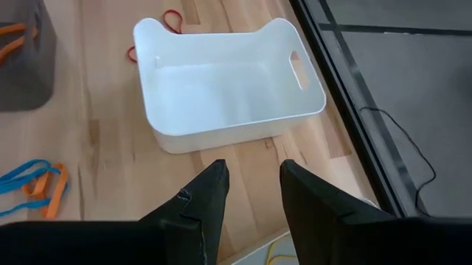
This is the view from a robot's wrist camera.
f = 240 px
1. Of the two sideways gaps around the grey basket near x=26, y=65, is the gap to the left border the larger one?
No
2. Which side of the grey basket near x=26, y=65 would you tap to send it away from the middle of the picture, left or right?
Right
